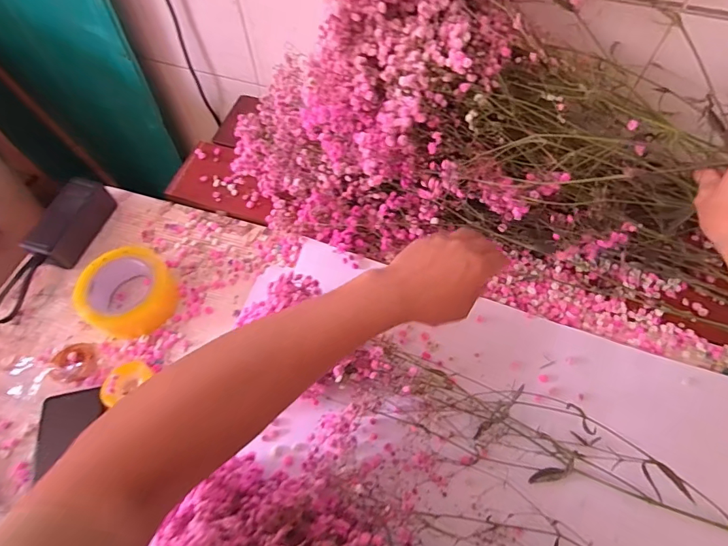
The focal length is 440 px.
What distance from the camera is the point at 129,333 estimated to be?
57.6cm

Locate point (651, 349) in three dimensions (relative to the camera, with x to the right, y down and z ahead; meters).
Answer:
(0.367, 0.097, 0.555)

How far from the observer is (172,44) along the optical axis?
80.1 centimetres

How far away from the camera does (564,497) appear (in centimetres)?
46.7

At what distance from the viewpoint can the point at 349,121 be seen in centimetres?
57.0

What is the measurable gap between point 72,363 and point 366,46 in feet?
1.780

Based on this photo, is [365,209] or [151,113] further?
[151,113]

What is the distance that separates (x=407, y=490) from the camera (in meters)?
0.467

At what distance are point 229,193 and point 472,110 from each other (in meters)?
0.390

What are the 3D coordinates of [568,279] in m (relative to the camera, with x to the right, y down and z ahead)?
(0.282, 0.009, 0.602)

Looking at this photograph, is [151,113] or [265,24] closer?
[265,24]

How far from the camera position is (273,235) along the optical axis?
65.6cm

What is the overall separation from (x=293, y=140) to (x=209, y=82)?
347 mm

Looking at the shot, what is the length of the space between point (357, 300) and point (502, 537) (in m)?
0.304

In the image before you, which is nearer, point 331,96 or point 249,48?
point 331,96

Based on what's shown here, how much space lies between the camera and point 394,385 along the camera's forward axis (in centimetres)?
50.6

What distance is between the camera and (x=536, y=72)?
523 millimetres

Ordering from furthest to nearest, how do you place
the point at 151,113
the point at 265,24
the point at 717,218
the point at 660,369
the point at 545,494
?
the point at 151,113 → the point at 265,24 → the point at 660,369 → the point at 545,494 → the point at 717,218

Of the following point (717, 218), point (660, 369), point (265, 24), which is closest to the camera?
point (717, 218)

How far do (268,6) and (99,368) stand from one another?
1.934 feet

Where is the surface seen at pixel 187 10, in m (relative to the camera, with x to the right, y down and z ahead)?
(-0.301, -0.447, 0.741)

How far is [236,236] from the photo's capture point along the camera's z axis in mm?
658

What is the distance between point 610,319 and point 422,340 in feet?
0.832
